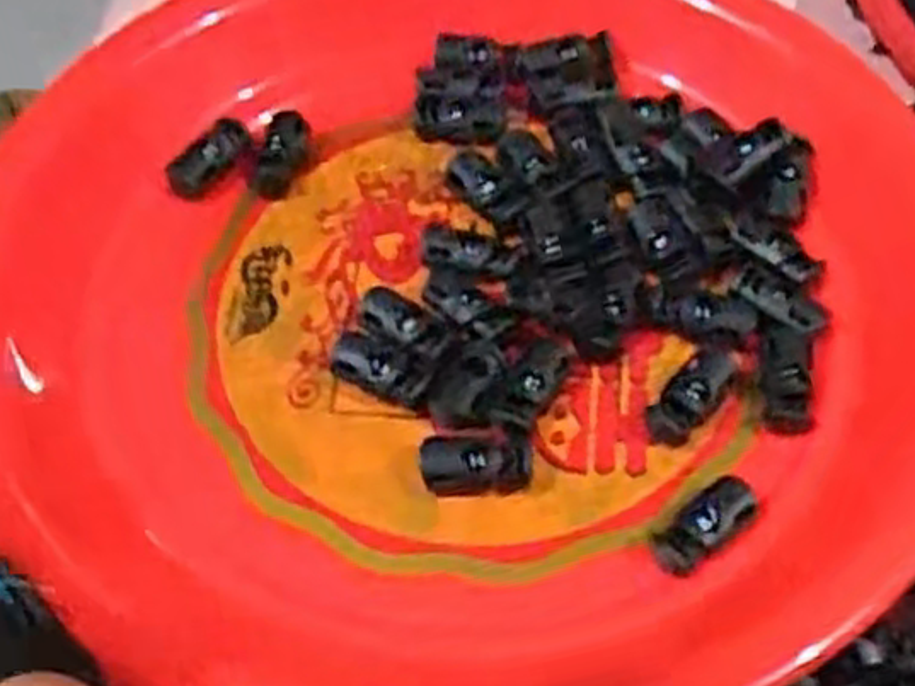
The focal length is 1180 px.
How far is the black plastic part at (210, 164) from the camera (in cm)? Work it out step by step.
Edges: (171, 192), (248, 127)
Actual size ≈ 2.9 cm
Size in the image = √((248 - 171)² + (192 - 127)²) = 101 px
Distance = focal length × actual size / size in the image = 1180 × 2.9 / 101 = 33.9 cm
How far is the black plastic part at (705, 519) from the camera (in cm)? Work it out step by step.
Edges: (656, 560), (752, 489)
Actual size ≈ 2.8 cm
Size in the image = √((752 - 656)² + (560 - 489)²) = 119 px
Distance = focal length × actual size / size in the image = 1180 × 2.8 / 119 = 27.8 cm
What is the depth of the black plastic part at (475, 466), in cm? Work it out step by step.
Edges: (419, 471), (533, 457)
Actual size ≈ 2.8 cm
Size in the image = √((533 - 419)² + (471 - 457)²) = 115 px
Distance = focal length × actual size / size in the image = 1180 × 2.8 / 115 = 28.7 cm
